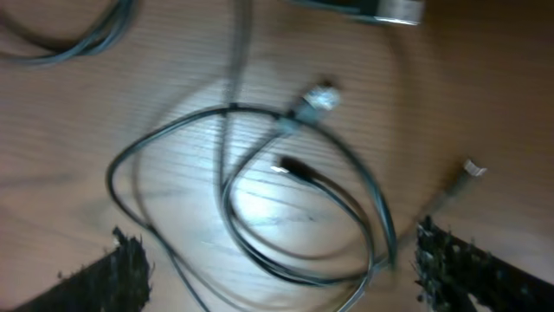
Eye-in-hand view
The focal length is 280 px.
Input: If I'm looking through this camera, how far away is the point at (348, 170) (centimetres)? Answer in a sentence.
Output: It's 19.9 centimeters away.
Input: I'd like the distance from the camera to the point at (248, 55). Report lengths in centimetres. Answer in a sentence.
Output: It's roughly 17.0 centimeters from the lens.
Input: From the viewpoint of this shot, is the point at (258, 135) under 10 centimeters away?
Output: Nope.
